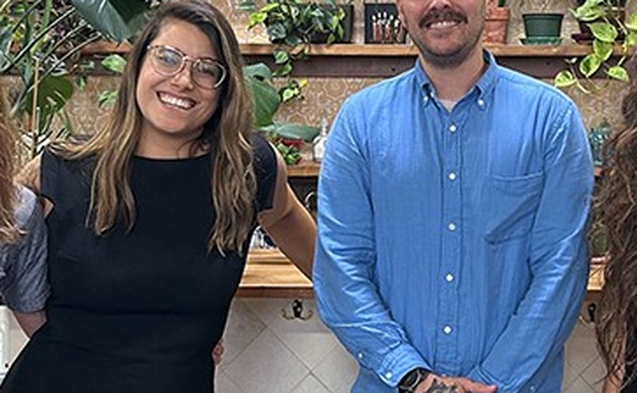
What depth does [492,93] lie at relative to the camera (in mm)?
2238

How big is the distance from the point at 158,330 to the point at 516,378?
58cm

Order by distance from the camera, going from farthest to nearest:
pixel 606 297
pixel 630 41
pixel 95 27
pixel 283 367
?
pixel 630 41 → pixel 95 27 → pixel 283 367 → pixel 606 297

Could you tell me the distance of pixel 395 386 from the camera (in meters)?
2.13

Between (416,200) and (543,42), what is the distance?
2.96m

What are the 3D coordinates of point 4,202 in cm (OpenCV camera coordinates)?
(-47, 1, 197)

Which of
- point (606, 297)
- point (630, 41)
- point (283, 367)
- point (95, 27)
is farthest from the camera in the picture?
point (630, 41)

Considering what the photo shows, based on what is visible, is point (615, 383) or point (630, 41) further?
point (630, 41)

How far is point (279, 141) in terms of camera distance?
4.93 m

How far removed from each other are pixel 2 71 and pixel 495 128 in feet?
6.44

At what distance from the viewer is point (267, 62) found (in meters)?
5.25

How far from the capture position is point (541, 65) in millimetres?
5204

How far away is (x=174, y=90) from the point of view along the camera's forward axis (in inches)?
83.0

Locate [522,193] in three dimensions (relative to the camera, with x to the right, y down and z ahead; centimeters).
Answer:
(33, 0, 218)

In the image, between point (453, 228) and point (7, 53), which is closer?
point (453, 228)

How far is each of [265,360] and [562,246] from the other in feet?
3.00

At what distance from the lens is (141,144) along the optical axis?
7.12 feet

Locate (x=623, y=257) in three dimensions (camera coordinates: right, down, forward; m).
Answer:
(0.45, 0.09, 1.93)

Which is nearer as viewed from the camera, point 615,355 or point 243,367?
point 615,355

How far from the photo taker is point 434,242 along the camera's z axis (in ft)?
7.19

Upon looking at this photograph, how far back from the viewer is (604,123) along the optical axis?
4.97m

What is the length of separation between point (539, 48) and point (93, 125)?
1.84 m

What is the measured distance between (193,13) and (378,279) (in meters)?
0.53
